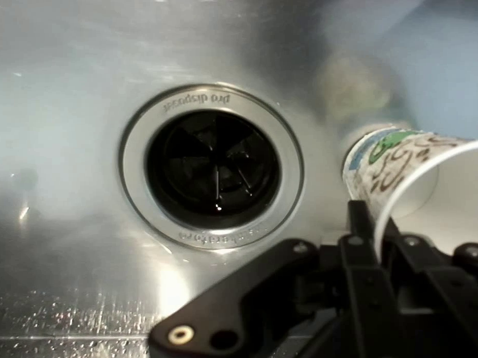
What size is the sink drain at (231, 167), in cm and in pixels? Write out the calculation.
True size: about 11.9 cm
Edges: (119, 167), (306, 167)
Size in the image = 306 - 119 = 187 px
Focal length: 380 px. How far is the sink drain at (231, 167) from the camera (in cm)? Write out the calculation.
Distance = focal length * true size / size in the image = 380 * 11.9 / 187 = 24.2 cm
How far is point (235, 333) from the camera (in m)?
0.088
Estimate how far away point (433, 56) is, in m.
0.223
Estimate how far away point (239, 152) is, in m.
0.276
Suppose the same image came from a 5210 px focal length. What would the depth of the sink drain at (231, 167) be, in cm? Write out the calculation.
Distance = focal length * true size / size in the image = 5210 * 11.9 / 187 = 331.5 cm
